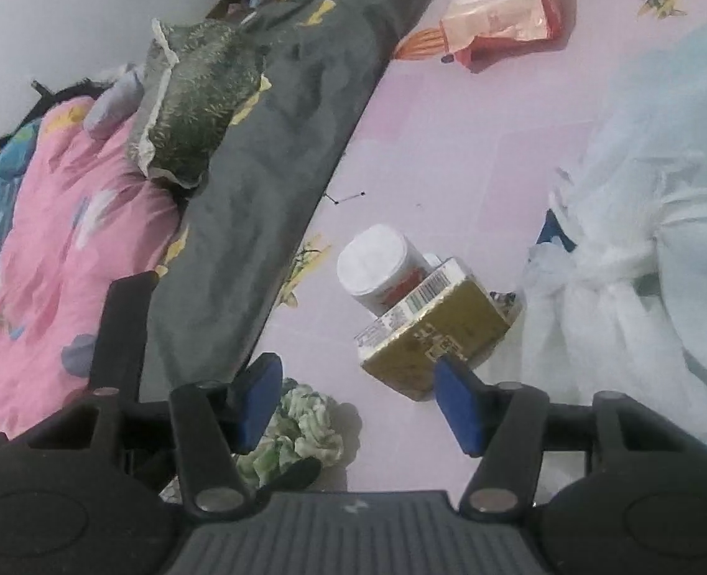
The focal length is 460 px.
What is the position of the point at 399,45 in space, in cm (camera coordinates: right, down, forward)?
(5.4, -28.7, 49.9)

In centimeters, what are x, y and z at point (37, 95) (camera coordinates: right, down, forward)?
(-182.0, -106.6, 204.8)

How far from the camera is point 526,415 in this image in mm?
83

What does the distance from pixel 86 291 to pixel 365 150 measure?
378 mm

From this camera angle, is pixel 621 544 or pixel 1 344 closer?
pixel 621 544

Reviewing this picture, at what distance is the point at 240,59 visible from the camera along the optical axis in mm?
713

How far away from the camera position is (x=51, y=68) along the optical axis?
2.06 m

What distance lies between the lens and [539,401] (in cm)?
8.9

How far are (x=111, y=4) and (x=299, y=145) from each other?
2797 mm

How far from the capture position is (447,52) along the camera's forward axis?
1.438ft

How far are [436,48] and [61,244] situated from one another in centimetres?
59.8

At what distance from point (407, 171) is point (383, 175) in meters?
0.03

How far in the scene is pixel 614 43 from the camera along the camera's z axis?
27.8 cm

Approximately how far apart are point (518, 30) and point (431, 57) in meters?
0.12

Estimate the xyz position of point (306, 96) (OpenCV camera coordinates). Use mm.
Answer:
(-52, -206, 475)

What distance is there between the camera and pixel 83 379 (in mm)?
438

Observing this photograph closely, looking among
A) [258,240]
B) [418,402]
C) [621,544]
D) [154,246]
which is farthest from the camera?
[154,246]

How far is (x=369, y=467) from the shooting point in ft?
0.80

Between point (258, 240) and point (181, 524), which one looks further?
point (258, 240)

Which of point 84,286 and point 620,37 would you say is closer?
point 620,37

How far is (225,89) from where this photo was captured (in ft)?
2.09

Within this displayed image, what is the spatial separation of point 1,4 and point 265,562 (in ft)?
10.14

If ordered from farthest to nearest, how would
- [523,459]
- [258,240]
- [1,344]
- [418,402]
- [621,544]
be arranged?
[1,344], [258,240], [418,402], [523,459], [621,544]
